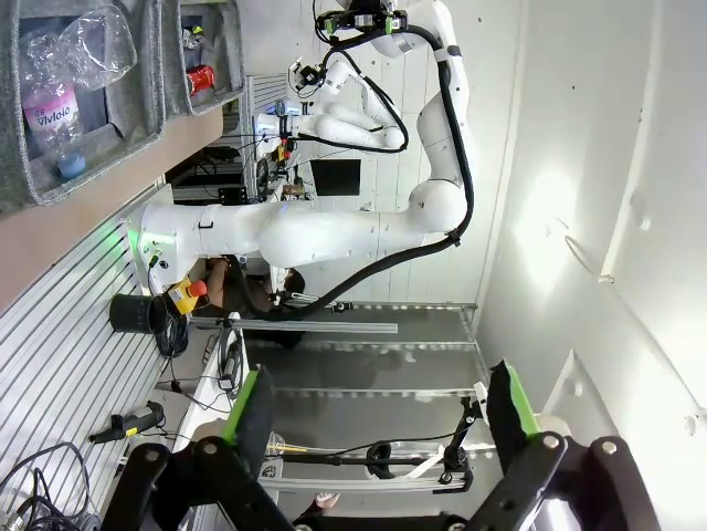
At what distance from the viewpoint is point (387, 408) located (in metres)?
3.138

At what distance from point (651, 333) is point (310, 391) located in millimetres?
2611

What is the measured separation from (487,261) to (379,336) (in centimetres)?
129.7

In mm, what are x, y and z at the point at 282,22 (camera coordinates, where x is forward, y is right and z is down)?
(2880, -632, -2098)

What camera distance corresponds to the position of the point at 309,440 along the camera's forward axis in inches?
113.50

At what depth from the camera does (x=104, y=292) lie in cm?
68.5

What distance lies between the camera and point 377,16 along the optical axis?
0.586 metres

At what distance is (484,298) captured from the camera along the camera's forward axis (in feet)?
12.795

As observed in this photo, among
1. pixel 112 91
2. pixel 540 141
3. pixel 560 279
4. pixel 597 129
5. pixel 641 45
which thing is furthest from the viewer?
pixel 540 141

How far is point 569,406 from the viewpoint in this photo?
7.214 ft

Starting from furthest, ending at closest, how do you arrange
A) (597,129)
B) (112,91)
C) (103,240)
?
(597,129)
(103,240)
(112,91)

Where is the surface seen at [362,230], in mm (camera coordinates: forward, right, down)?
(773, 11, -81)

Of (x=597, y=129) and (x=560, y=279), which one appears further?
(x=560, y=279)

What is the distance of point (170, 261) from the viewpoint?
33.28 inches

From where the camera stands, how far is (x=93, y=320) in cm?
64.5

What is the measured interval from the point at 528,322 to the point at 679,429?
1.705m

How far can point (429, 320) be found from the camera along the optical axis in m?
4.076

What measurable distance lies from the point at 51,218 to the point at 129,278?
1.497 ft

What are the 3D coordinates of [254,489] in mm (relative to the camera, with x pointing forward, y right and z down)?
(86, -25, 53)

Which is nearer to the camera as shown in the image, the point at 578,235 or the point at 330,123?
the point at 330,123

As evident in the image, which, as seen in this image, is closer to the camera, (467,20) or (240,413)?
(240,413)

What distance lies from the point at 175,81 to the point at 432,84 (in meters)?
3.031

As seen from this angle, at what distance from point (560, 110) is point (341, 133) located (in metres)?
1.677
